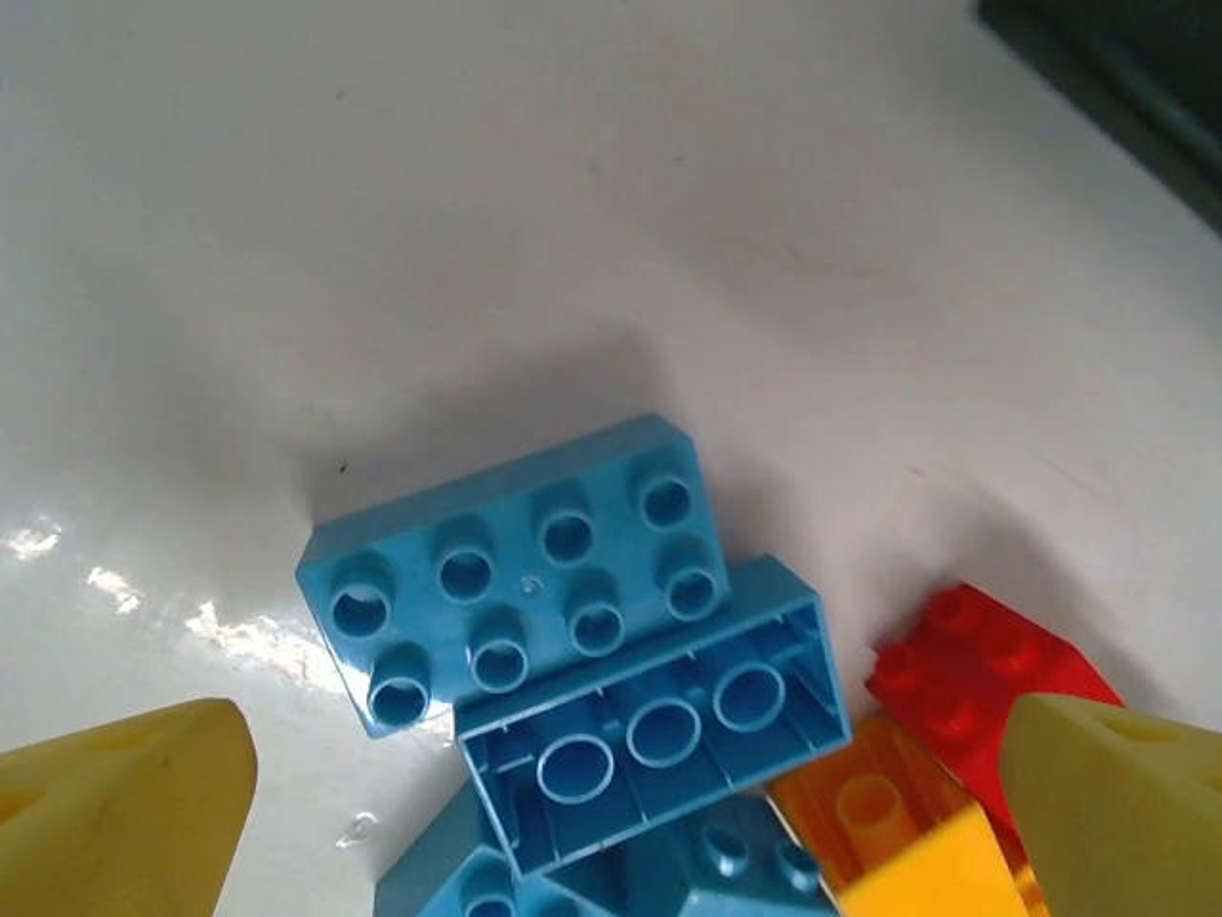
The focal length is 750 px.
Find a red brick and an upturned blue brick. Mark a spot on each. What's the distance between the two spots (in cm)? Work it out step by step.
Red brick: at (984, 669), depth ≈ 14.0 cm
Upturned blue brick: at (659, 717), depth ≈ 13.1 cm
Gap in the image plane ≈ 6.2 cm
Depth gap = 14.0 - 13.1 = 0.9 cm
Straight-line distance = √(gap in the image plane² + depth gap²) = √(6.2² + 0.9²) = 6.3 cm
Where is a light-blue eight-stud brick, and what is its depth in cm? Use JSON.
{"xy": [526, 583], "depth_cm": 11.8}
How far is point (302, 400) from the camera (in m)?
0.122
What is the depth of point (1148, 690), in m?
0.182
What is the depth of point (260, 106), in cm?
11.1
